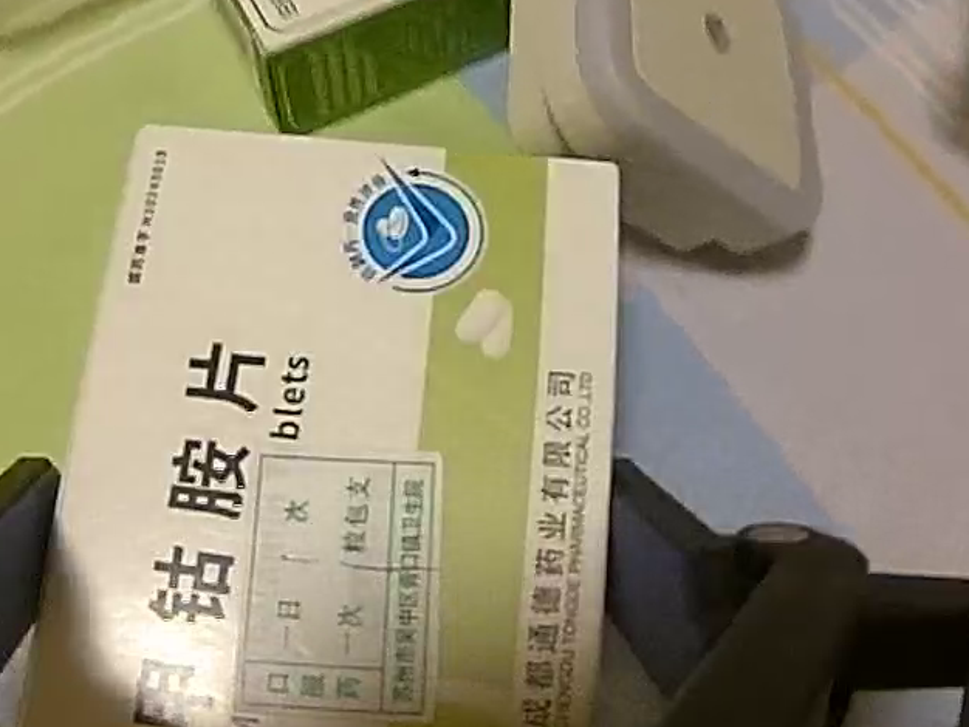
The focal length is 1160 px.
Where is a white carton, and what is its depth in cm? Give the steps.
Location: (341, 438)
Endpoints: (66, 470), (606, 513)
Span in the image = sqrt((606 - 66)^2 + (513 - 470)^2) = 542 px
True span: about 6.9 cm
Depth = focal length * true span / span in the image = 1160 * 6.9 / 542 = 14.8 cm
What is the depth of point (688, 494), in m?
0.201
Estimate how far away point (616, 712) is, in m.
0.177
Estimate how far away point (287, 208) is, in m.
0.159
